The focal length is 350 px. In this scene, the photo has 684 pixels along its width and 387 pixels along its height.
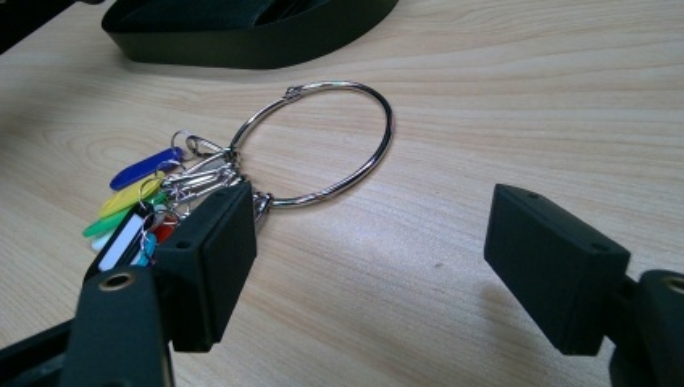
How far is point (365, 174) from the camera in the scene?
0.513ft

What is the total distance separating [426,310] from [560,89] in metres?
0.115

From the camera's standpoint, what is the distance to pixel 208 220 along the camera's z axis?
0.255 ft

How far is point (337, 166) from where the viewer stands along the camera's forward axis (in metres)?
0.165

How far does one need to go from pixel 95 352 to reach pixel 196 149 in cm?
17.0

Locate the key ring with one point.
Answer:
(323,137)

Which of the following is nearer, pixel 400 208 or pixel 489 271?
pixel 489 271

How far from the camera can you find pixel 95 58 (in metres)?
0.350

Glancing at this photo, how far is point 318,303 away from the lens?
128 millimetres

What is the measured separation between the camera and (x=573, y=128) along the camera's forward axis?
14.0 centimetres

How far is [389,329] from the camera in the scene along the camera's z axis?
0.115 meters

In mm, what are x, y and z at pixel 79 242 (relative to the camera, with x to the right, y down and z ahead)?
(-142, 27, 189)

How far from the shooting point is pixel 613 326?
2.51 inches

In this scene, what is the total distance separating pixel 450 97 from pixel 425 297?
0.330 ft

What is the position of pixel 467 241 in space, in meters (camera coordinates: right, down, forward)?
(0.045, 0.017, 0.125)

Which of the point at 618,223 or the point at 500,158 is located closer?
the point at 618,223

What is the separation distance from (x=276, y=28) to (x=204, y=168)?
9.7cm

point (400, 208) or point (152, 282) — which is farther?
point (400, 208)
